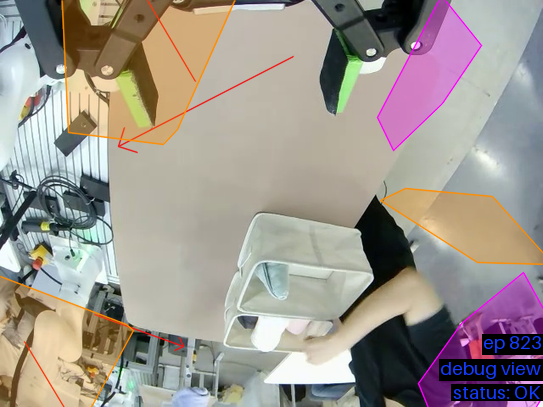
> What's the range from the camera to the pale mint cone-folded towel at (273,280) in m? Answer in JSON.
{"result_m": 0.60}
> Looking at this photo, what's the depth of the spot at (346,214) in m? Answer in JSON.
{"result_m": 0.72}
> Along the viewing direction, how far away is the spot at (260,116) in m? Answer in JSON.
{"result_m": 0.56}
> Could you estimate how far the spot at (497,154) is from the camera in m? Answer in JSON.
{"result_m": 1.64}
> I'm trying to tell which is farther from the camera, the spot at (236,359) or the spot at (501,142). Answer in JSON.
{"result": "spot at (236,359)"}
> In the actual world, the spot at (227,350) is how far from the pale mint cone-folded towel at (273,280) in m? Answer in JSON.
{"result_m": 3.14}
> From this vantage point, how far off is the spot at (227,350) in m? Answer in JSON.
{"result_m": 3.25}
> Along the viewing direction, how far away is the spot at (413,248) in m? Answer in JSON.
{"result_m": 2.18}
